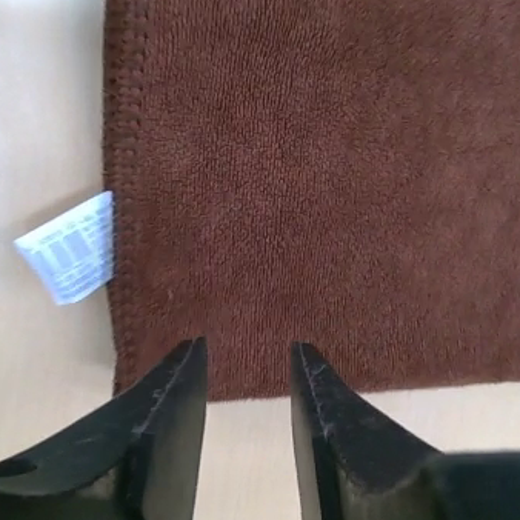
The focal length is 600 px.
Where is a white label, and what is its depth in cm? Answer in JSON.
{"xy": [70, 246], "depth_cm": 17.7}
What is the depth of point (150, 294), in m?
0.188
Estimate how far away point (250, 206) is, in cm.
18.4
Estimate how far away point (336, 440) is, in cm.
8.4
